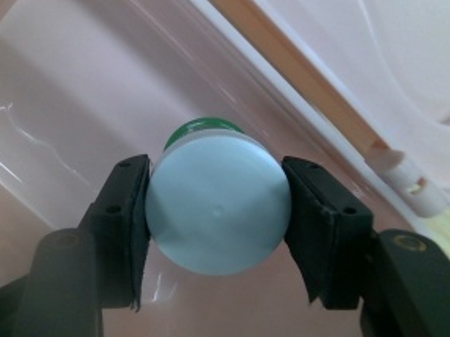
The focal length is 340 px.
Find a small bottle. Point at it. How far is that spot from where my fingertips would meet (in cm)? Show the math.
Where the fingertips would meet: at (212, 181), depth ≈ 11.2 cm
Small bottle: at (219, 205), depth ≈ 8.9 cm
Forward = object depth − fingertip depth = 8.9 − 11.2 = -2.3 cm
Right of the fingertips ≈ 0.0 cm
Down from the fingertips ≈ 0.5 cm
Distance = √(forward² + right² + down²) = √((-2.3)² + 0.0² + 0.5²) = 2.4 cm
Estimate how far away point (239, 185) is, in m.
0.088
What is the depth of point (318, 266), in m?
0.078
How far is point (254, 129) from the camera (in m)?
0.218
